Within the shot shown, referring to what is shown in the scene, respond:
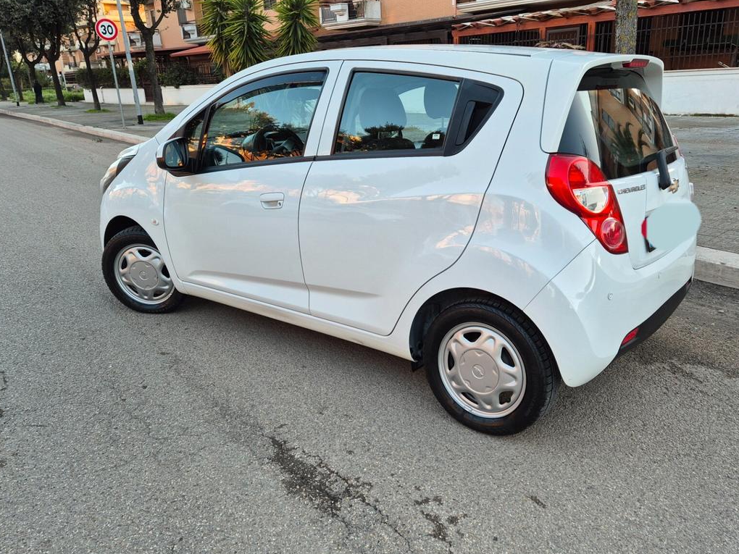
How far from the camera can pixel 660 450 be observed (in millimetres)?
2645

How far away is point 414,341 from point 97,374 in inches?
75.1

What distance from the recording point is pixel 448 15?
25.8 metres

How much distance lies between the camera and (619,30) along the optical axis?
7.85 metres

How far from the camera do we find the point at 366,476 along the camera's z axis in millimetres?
2569

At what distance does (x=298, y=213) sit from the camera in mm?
3185

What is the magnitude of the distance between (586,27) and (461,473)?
69.3 ft

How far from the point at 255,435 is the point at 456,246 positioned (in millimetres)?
1308

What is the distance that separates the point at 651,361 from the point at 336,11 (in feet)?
94.8

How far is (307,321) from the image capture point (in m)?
3.40

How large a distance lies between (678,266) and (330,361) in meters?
1.98

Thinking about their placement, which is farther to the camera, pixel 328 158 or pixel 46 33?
pixel 46 33

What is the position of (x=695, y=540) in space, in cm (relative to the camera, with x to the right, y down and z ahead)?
(118, 95, 212)

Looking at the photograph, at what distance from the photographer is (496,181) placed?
2503mm

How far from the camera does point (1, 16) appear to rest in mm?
34117

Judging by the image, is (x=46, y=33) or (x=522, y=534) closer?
(x=522, y=534)

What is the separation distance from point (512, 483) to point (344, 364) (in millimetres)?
1371

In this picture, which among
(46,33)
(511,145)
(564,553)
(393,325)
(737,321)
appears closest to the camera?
(564,553)

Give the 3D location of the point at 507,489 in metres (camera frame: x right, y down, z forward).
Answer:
(0.57, 0.87, 2.45)

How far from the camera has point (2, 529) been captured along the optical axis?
7.72 feet

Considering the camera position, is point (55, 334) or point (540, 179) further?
point (55, 334)

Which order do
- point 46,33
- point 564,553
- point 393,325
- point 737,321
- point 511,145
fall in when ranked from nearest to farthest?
1. point 564,553
2. point 511,145
3. point 393,325
4. point 737,321
5. point 46,33

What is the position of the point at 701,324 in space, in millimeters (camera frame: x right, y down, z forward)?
(2211, 318, 3920)
